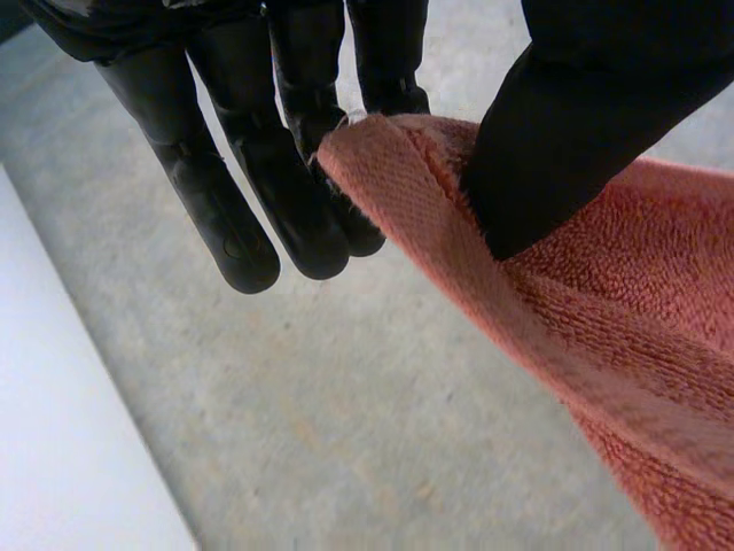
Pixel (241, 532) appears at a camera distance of 66.2 cm.
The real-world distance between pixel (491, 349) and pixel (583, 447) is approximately 18.6 cm.
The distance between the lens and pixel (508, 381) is 68.7 cm.
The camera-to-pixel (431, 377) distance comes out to 70.4 cm.
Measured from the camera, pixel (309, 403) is 71.4 cm away.
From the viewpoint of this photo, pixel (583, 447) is 64.3 cm away.
